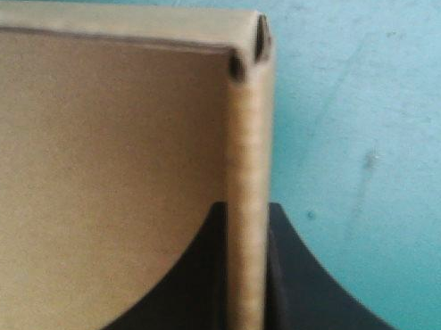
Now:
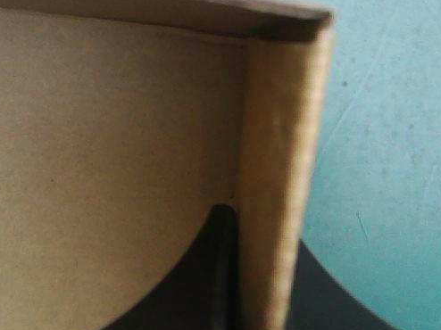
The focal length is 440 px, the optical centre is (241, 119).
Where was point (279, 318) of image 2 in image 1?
on the gripper
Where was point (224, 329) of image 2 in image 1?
on the gripper
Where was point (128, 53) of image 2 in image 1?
out of view
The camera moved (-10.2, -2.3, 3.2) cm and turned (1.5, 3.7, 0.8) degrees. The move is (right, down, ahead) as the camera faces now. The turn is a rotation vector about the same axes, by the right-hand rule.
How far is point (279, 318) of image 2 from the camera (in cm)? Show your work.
Same point in image 1: it moves with the camera, so can't triangulate
Depth ~ 7.0 cm
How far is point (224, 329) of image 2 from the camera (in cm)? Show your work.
Same point in image 1: it moves with the camera, so can't triangulate
Depth ~ 6.7 cm
